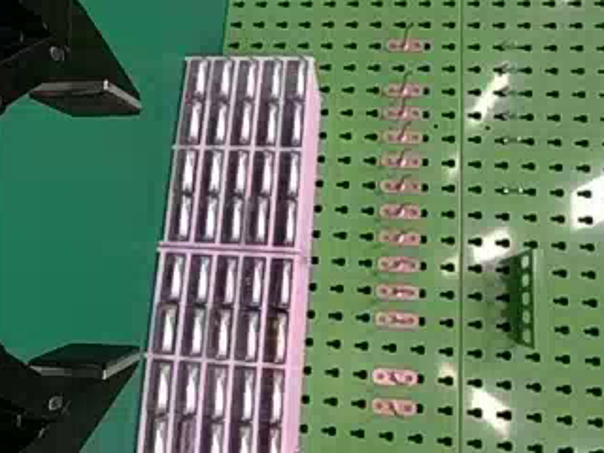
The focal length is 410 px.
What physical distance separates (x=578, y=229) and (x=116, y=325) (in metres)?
0.773

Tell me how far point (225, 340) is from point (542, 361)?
0.535 m

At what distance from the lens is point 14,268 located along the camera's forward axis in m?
0.383

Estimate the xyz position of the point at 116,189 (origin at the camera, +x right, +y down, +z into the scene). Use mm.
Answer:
(-236, -47, 531)

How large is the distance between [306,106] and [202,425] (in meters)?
0.509

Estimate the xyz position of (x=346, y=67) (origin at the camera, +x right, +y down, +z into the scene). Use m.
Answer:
(0.092, -0.328, 0.836)

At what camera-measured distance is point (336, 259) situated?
2.520 ft

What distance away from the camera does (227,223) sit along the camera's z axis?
0.639m

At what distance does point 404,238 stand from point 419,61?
0.366m

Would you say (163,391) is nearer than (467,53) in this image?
Yes

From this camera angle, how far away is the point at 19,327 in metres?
0.391

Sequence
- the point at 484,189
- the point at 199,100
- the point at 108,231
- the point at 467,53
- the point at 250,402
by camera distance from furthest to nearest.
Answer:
the point at 467,53, the point at 484,189, the point at 199,100, the point at 250,402, the point at 108,231

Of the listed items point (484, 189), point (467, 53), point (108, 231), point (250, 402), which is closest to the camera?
point (108, 231)

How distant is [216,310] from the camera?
610mm

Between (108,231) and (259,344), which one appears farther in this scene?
(259,344)

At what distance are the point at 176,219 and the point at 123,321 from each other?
0.563 ft

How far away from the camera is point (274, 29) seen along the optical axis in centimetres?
87.3

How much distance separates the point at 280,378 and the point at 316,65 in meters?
0.613

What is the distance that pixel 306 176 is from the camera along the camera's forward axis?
69.1 centimetres

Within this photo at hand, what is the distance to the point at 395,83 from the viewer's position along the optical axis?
2.666 feet

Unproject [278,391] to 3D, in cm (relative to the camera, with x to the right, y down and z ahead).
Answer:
(-3.3, 23.5, 57.8)

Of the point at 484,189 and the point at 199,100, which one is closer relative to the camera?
the point at 199,100

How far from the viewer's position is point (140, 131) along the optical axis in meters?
0.581
